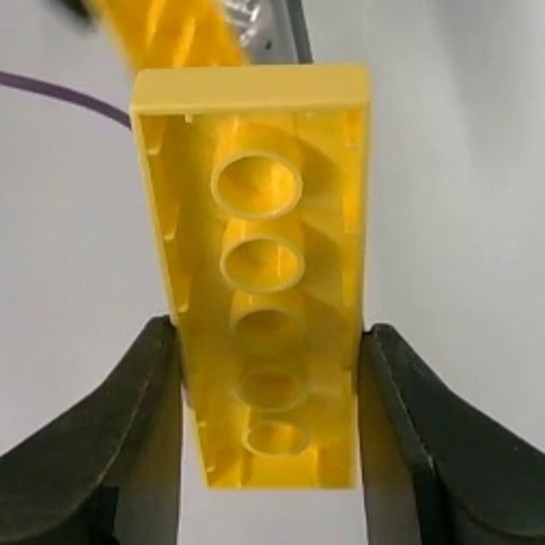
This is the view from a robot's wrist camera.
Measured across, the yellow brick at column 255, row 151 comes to 31 millimetres.
